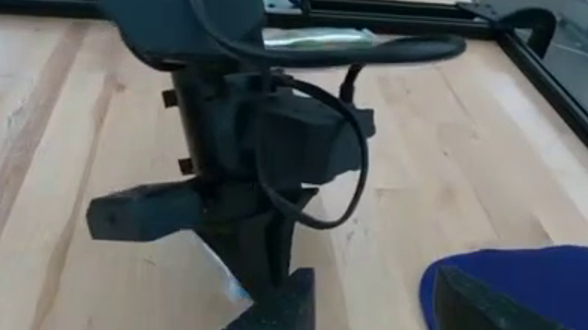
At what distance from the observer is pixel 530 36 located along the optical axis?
0.682 m

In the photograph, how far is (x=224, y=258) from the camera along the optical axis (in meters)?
0.274

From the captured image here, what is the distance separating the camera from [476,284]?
0.296 ft

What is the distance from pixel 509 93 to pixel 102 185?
458mm

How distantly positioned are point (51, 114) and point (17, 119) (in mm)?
28

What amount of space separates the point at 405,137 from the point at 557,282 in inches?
7.81

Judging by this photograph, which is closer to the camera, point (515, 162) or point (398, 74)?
point (515, 162)

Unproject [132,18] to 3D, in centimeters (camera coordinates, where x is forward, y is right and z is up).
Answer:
(19.5, -6.2, 5.6)

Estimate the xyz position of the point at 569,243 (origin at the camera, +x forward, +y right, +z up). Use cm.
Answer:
(38.4, 23.1, -6.6)

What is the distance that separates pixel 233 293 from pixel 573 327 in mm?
238

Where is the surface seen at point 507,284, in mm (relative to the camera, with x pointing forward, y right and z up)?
(342, 159, -88)

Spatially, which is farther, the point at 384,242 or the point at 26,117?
the point at 26,117

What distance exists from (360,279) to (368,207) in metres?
0.076

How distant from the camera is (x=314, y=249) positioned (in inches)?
14.10

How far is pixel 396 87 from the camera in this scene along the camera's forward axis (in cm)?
55.7

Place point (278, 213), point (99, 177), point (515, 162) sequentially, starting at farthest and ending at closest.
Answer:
point (515, 162) > point (99, 177) > point (278, 213)

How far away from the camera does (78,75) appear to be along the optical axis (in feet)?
1.684

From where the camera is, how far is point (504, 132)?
504 mm

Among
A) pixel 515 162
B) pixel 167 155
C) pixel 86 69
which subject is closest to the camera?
pixel 167 155

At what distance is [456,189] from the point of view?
42.5 centimetres

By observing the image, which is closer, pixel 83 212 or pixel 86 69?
pixel 83 212

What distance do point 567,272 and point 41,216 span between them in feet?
1.313

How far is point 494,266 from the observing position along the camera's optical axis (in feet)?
1.167
